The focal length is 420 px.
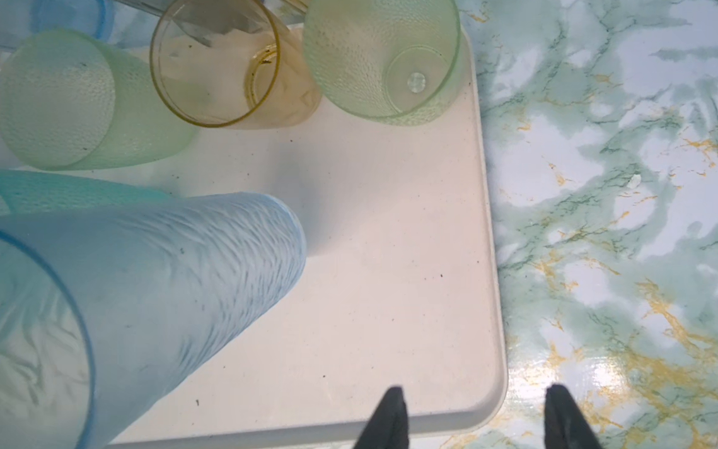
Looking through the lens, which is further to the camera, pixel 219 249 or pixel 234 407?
pixel 234 407

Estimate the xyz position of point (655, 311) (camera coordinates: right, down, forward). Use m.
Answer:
(0.196, 0.057, 0.253)

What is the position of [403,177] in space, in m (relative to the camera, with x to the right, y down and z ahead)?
(0.033, -0.031, 0.299)

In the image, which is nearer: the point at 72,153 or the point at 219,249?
the point at 219,249

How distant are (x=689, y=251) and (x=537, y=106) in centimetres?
13.7

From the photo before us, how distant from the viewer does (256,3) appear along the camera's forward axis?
0.238 m

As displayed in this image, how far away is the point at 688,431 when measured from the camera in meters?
0.253

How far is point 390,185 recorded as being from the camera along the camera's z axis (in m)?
0.302

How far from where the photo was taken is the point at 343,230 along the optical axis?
31.6 centimetres

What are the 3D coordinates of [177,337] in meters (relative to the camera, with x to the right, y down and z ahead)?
(-0.062, 0.037, 0.184)

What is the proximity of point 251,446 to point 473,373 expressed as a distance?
0.529 ft

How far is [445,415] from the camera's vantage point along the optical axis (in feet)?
0.986

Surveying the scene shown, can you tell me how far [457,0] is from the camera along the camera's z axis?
11.00 inches

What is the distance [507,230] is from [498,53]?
117 millimetres

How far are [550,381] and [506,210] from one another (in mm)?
112

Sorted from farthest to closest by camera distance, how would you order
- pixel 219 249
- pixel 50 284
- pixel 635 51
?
pixel 635 51 > pixel 219 249 > pixel 50 284

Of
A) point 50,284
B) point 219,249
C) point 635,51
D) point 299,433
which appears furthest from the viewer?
point 299,433

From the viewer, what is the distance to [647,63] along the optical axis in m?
0.241

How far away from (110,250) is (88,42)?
0.157m

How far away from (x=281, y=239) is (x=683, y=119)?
26.6cm

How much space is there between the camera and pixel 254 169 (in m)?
0.334

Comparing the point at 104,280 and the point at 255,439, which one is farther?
the point at 255,439

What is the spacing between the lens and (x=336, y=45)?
207 millimetres
